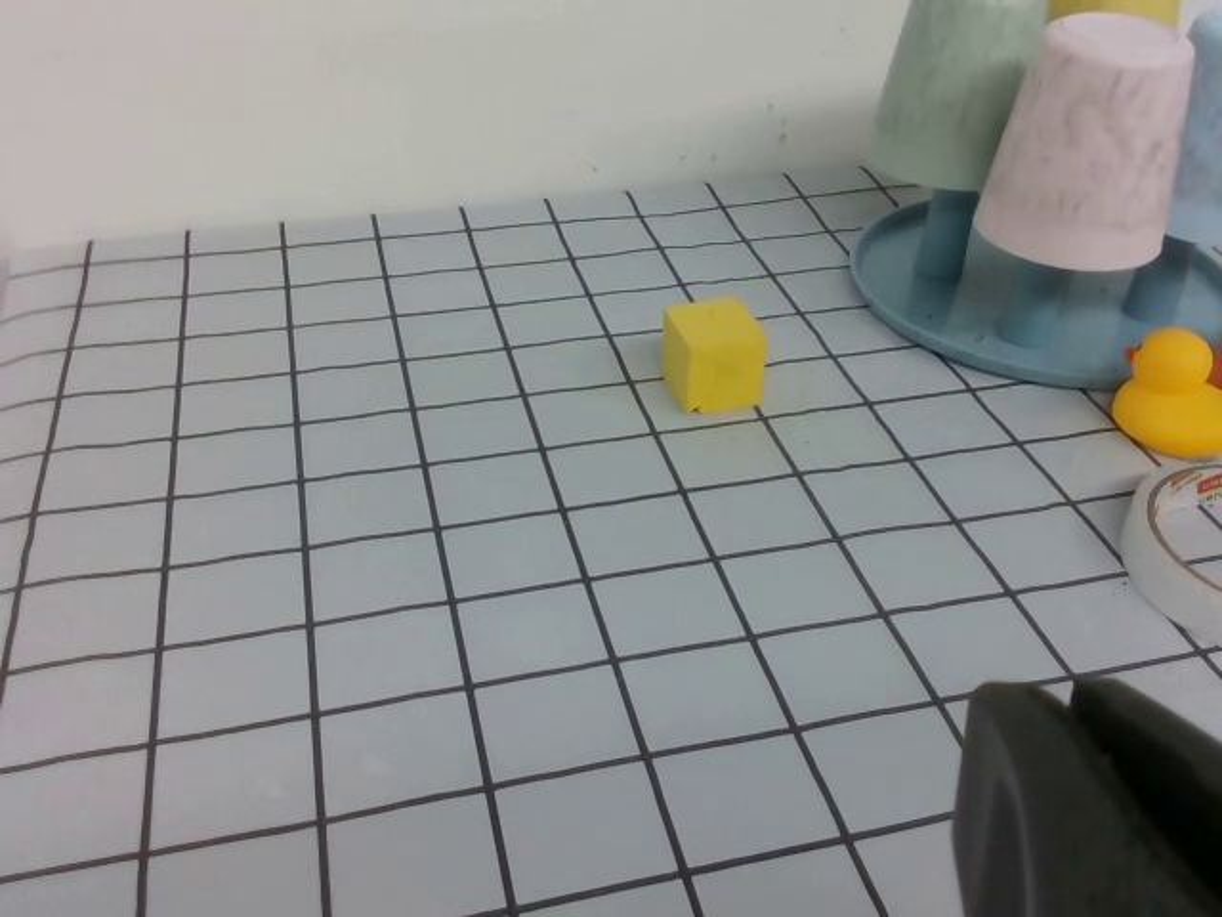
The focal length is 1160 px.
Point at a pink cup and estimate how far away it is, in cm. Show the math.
Position in the image: (1079, 186)
Opposite edges: (1009, 122), (1178, 160)
Apparent span = sqrt((1178 - 1009)**2 + (160 - 122)**2) = 173 px
Actual span ~ 6.8 cm
Distance = focal length * actual span / apparent span = 1160 * 6.8 / 173 = 45.6 cm
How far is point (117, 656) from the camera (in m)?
0.380
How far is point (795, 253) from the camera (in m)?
0.620
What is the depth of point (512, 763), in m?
0.349
